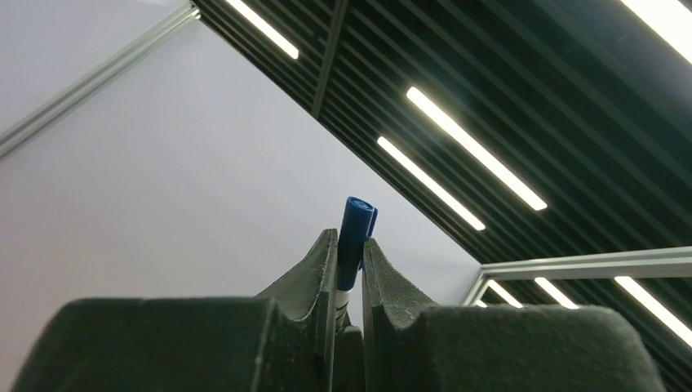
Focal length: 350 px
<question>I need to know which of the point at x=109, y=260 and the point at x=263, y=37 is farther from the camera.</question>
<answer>the point at x=263, y=37</answer>
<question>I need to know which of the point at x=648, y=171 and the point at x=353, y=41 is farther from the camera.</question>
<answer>the point at x=353, y=41</answer>
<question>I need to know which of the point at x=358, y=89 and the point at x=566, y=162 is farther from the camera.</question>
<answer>the point at x=358, y=89</answer>
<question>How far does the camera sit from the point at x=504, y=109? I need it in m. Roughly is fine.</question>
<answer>1.8m</answer>
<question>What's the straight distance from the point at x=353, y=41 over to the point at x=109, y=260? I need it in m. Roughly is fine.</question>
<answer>1.9m</answer>
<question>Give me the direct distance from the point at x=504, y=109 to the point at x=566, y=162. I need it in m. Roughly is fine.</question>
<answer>0.4m</answer>
